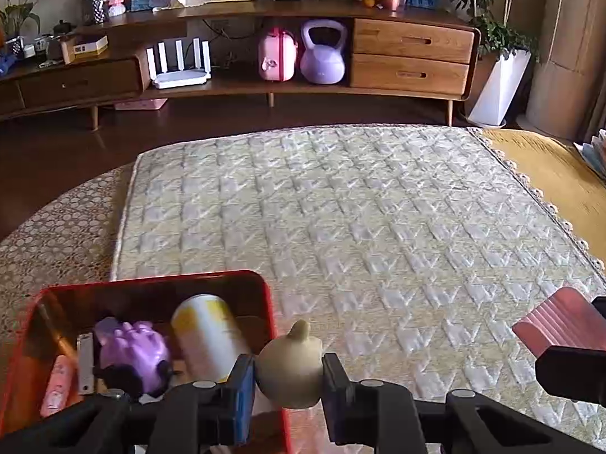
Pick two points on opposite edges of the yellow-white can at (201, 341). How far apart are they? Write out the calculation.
True span ≈ 4.3 cm
Opposite edges: (182, 351), (238, 324)
Span in pixels = √((238 − 182)² + (351 − 324)²) = 62 px
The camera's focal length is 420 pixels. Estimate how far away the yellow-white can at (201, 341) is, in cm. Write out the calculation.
Depth = focal length × true span ÷ span in pixels = 420 × 4.3 ÷ 62 = 29.1 cm
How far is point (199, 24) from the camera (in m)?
1.592
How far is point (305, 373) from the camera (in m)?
0.133
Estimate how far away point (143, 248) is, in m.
0.410
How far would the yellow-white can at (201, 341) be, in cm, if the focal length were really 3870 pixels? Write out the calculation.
Depth = focal length × true span ÷ span in pixels = 3870 × 4.3 ÷ 62 = 268.4 cm
